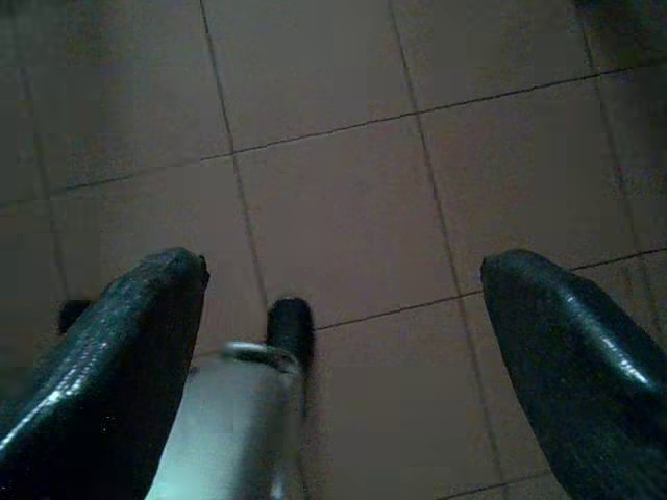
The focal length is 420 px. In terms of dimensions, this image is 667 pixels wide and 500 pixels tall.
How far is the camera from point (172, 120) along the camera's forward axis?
64.4 cm

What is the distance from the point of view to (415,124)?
0.64m

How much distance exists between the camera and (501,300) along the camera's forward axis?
0.297 feet

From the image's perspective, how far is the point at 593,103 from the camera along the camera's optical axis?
25.21 inches

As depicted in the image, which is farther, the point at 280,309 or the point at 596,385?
the point at 280,309

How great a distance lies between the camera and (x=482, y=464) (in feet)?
2.03

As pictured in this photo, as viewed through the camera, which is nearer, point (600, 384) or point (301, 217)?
point (600, 384)

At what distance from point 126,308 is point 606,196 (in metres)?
0.72

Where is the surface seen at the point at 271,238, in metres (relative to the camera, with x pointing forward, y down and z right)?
(0.638, -0.010, -0.096)

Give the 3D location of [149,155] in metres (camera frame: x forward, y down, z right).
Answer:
(0.642, -0.135, -0.282)

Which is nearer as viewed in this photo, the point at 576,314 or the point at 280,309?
the point at 576,314

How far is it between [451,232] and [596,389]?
588mm

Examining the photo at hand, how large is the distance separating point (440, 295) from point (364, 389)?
0.18m

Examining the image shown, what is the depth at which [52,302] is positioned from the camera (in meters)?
0.64

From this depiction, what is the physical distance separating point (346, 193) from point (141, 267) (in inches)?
22.13

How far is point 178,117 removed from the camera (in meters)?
0.64

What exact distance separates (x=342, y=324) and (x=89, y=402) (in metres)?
0.58

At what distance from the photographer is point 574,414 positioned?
0.07 metres

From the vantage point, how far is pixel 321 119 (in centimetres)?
64.2

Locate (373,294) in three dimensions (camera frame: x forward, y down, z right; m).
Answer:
(0.631, 0.074, 0.057)

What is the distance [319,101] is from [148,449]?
0.62 m
